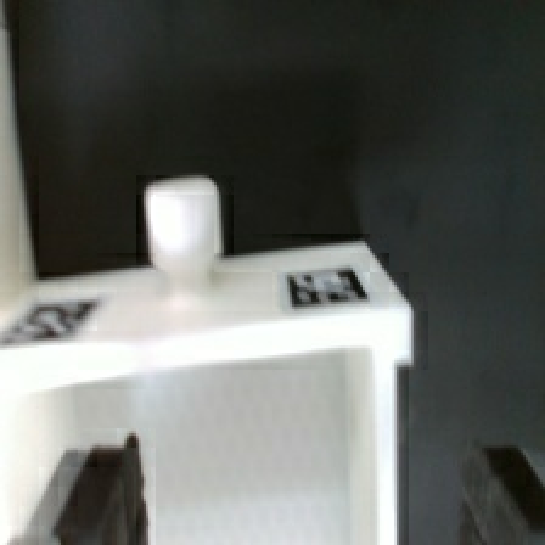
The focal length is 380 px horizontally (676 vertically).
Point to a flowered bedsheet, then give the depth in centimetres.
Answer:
I can't find the flowered bedsheet in this picture.
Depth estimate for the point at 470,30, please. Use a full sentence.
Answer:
The estimated depth of the point at 470,30 from the camera is 12.4 centimetres.
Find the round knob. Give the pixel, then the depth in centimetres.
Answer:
183,225, 10.1 centimetres
